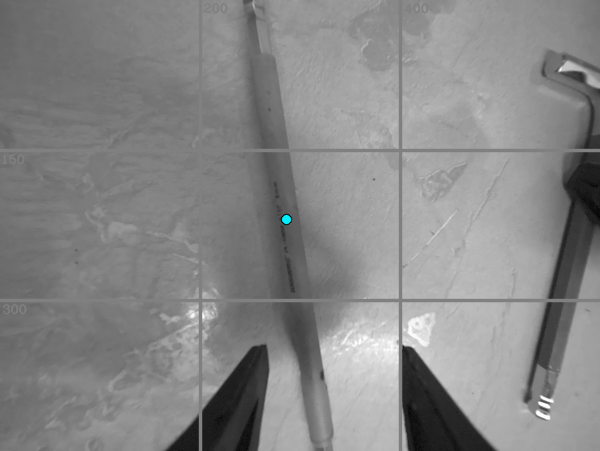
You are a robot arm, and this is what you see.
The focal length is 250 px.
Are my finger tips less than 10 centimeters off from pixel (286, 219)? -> Yes
